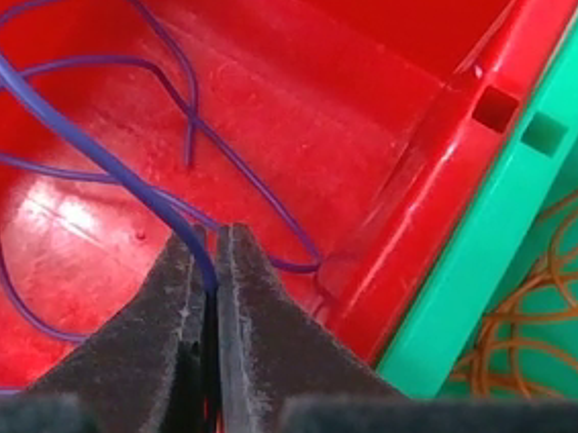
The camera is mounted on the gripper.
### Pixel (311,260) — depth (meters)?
0.239 m

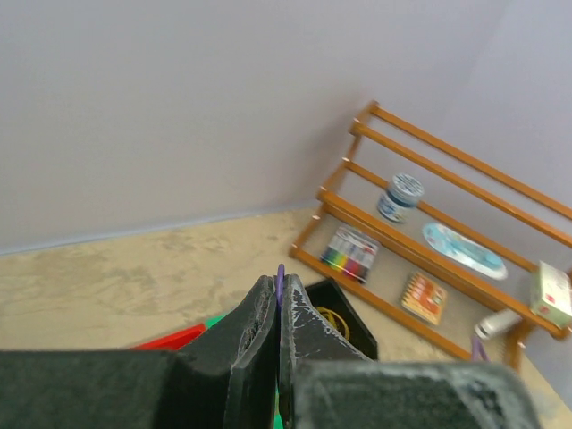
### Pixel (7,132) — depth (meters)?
0.532 m

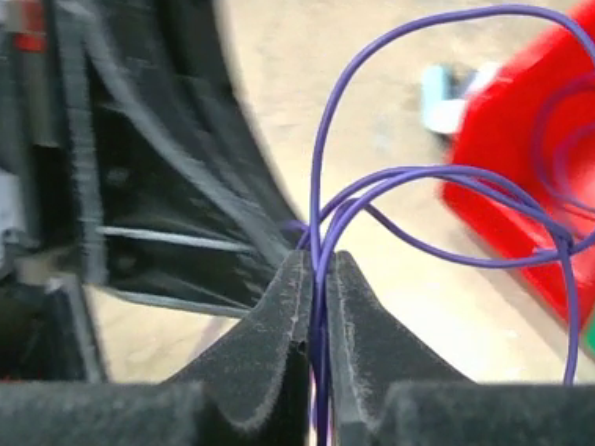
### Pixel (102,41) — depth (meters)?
0.194 m

